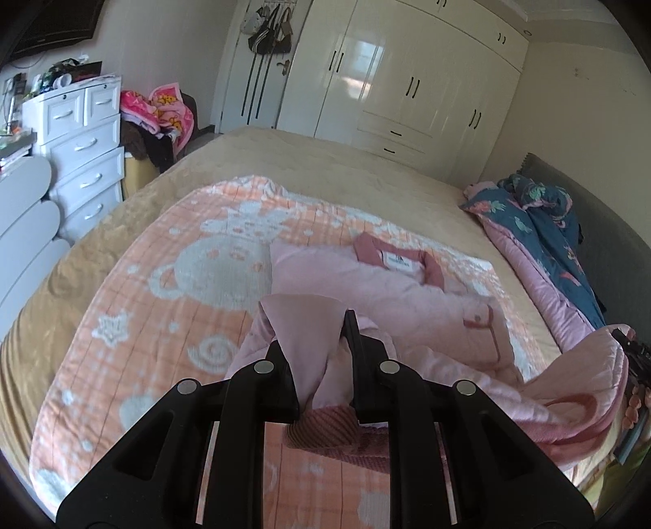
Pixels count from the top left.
Q: The pale pink padded jacket at <365, 285> is how far from the spot at <148, 362>?
A: Estimated: 347 mm.
Q: The beige bedspread at <325, 163> or the spot at <364, 132>: which one is nearer the camera?
A: It looks like the beige bedspread at <325, 163> is nearer.
Q: Compared with the spot at <148, 362>, is the pale pink padded jacket at <365, 285> closer to the camera?
A: nope
Q: Camera-to-orange-and-white blanket at <170, 285> range?
A: The camera is 357 mm from the orange-and-white blanket at <170, 285>.
